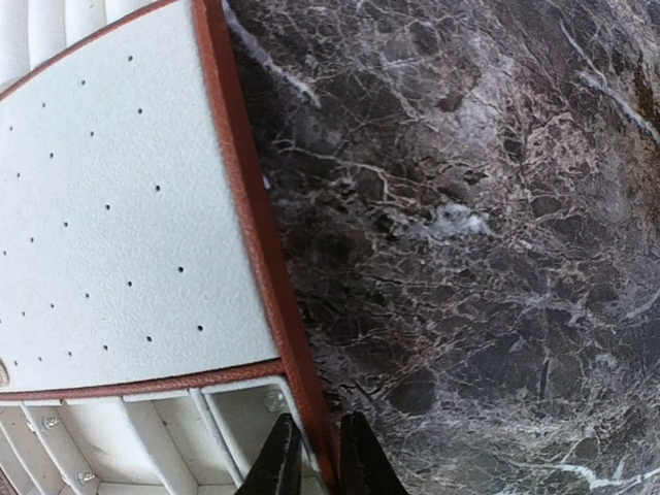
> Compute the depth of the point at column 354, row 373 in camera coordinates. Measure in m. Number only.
0.10
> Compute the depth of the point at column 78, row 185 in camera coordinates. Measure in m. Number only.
0.07
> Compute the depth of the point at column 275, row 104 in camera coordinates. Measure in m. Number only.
0.09
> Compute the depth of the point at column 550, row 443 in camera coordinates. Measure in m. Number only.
0.11
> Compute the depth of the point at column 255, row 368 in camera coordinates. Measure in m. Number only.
0.08
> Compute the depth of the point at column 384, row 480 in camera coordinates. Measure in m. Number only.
0.06
